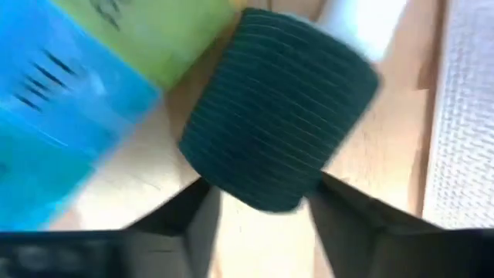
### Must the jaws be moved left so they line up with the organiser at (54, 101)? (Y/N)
Y

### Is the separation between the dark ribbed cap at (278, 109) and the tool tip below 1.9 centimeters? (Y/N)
N

